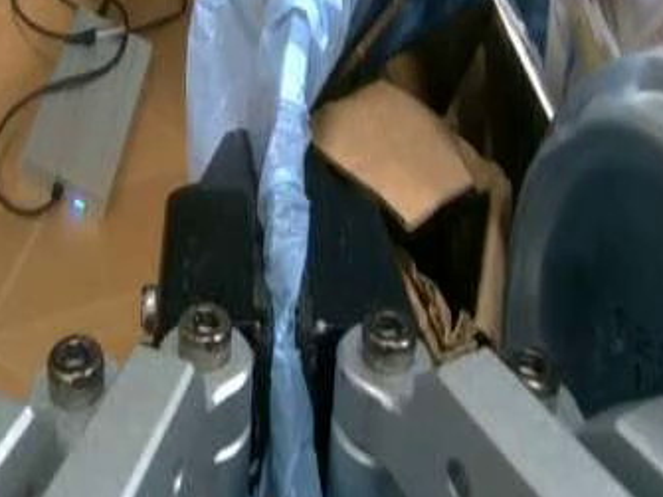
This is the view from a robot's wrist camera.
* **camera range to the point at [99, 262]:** 35.2 in
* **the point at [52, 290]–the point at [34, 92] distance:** 10.0 in
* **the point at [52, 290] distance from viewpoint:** 33.3 in
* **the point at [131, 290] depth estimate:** 35.6 in
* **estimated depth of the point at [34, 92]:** 36.6 in
